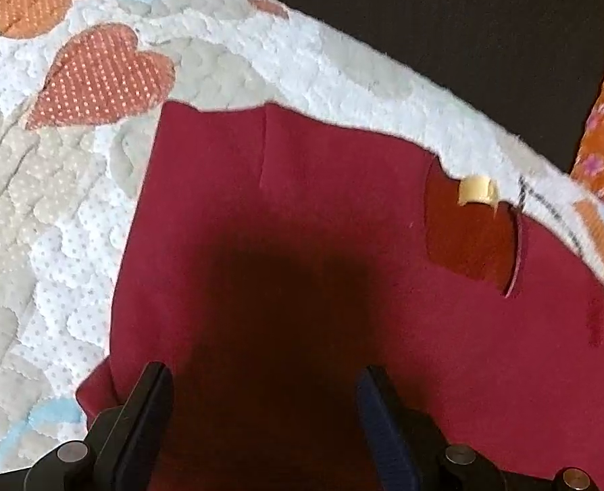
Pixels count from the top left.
Input: Of the small dark red shirt seen at (x=336, y=266) and point (x=325, y=396), which one is farther from the camera? Answer in a sentence.
Output: When point (x=325, y=396) and the small dark red shirt seen at (x=336, y=266) are compared by camera distance, the farther is the small dark red shirt seen at (x=336, y=266).
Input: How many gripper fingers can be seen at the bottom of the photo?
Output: There are two gripper fingers.
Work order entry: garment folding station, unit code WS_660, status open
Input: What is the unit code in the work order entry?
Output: WS_660
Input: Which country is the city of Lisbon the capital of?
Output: Portugal
Input: Give me the range from the camera to the spot seen at (x=473, y=189). Use mm. Answer in a sentence.
Output: The distance from the camera to the spot seen at (x=473, y=189) is 253 mm.
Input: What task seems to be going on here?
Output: The robot seems to be about to fold or pick up a piece of clothing.
Input: Is point (x=419, y=83) or point (x=289, y=188) the nearer one? Answer in a sentence.
Output: Between point (x=419, y=83) and point (x=289, y=188), the one more in the foreground is point (x=289, y=188).
Input: what is distance of point (x=584, y=93) to the camera
Use mm. Answer in a sentence.
Output: The distance between the lens and point (x=584, y=93) is 330 mm.
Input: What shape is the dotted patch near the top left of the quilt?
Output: It is shaped like a heart.
